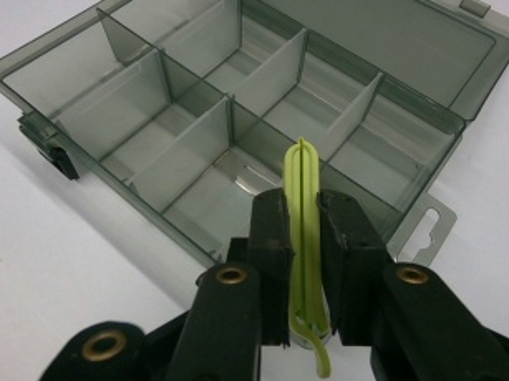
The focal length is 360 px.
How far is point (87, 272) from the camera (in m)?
0.170
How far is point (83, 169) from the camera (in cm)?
19.3
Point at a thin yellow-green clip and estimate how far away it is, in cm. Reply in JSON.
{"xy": [309, 327], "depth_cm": 8.6}
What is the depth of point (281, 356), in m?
0.159
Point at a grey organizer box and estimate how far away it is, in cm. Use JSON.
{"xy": [169, 90], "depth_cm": 20.7}
